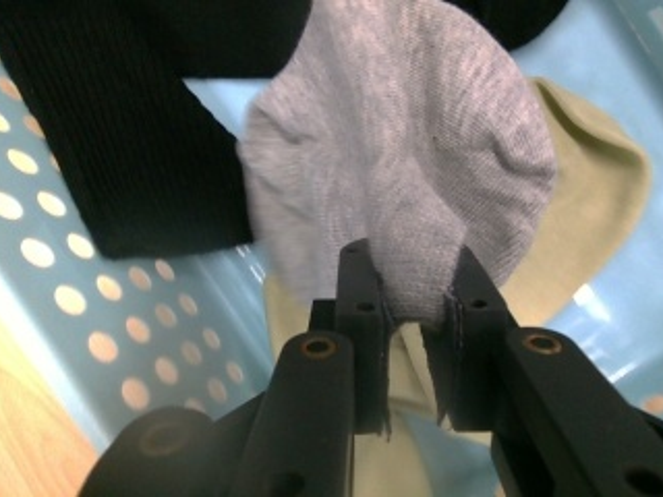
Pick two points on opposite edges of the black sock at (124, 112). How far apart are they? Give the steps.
True size: about 5.0 cm
Endpoints: (53, 150), (181, 82)
Size in pixels = sqrt((181 - 53)^2 + (150 - 82)^2) = 145 px
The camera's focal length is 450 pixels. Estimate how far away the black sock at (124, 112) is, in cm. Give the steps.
Depth = focal length * true size / size in pixels = 450 * 5.0 / 145 = 15.5 cm
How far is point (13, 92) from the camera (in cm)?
14.4
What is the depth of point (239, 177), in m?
0.17
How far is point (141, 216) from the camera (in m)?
0.15
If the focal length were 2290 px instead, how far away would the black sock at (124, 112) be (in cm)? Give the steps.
Depth = focal length * true size / size in pixels = 2290 * 5.0 / 145 = 79.0 cm
